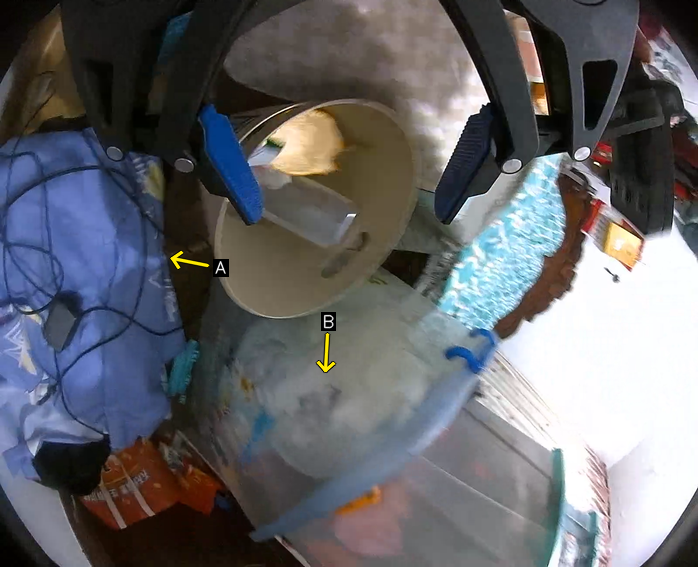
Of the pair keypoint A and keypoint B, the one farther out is keypoint A.
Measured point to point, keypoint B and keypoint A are 28 cm apart.
